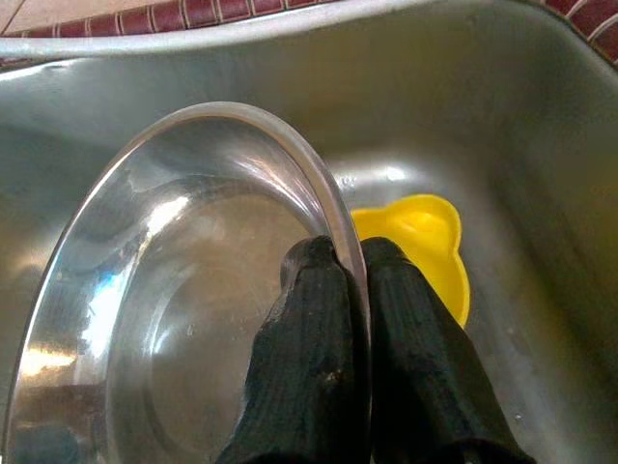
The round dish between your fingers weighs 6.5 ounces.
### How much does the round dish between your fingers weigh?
It weighs 6.5 ounces.

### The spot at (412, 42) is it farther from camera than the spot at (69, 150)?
no

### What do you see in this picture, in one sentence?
I see my black gripper pinching the rim of a shiny metal dish inside a sink, with a bright yellow item behind it.

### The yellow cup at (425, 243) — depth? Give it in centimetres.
24.1

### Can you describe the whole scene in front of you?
My two black gripper fingers are holding a shiny round metal dish by its rim over a metal sink. A yellow item with a rounded, ear-like bump lies in the sink behind the dish. A dark red patterned border runs along the sink's far edge.

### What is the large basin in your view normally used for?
It is normally used for washing things such as dishes.

